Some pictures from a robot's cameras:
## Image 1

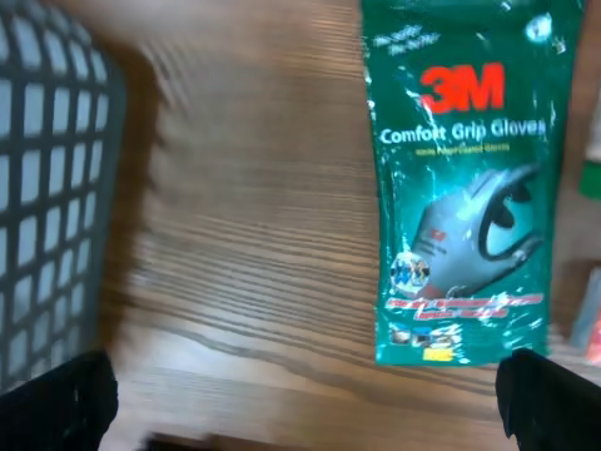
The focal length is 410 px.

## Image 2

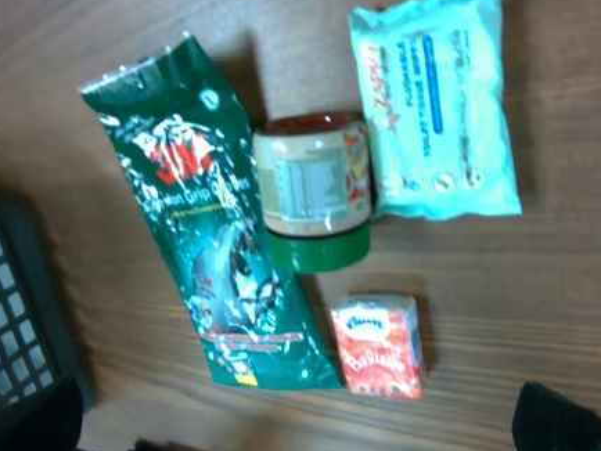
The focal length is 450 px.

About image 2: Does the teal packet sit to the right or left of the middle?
right
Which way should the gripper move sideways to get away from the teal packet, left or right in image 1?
left
